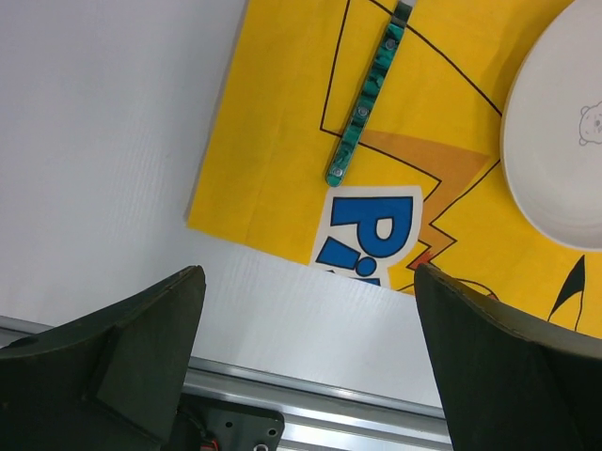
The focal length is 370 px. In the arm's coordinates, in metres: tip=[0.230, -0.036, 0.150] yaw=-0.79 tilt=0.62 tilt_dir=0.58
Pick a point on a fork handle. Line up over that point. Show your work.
Fork handle: pixel (367, 99)
Going straight down, the gripper lands at: (285, 206)
Offset right in the image ≈ 0.058 m
Offset up in the image ≈ 0.076 m
Image right, in the arm's axes = (cos(yaw), sin(yaw)) = (cos(-0.79), sin(-0.79)) = (0.704, -0.710)
Image up, in the arm's axes = (-sin(yaw), cos(yaw)) = (0.710, 0.704)
Move = offset right × image right + offset up × image up = 0.058 × (0.704, -0.710) + 0.076 × (0.710, 0.704) = (0.095, 0.012) m
Goal = tip + move = (0.230, -0.036) + (0.095, 0.012) = (0.325, -0.024) m
Distance to move = √(0.095² + 0.012²) = 0.096 m
Lined up before moving (within 0.02 m)? 0.096 ≥ 0.02, so no
